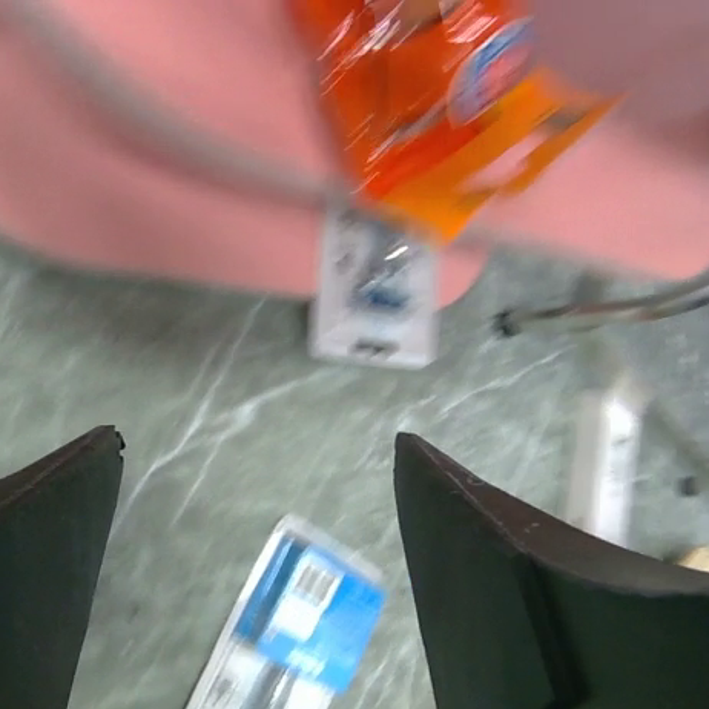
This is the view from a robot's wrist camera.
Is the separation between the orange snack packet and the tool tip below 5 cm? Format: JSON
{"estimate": false}
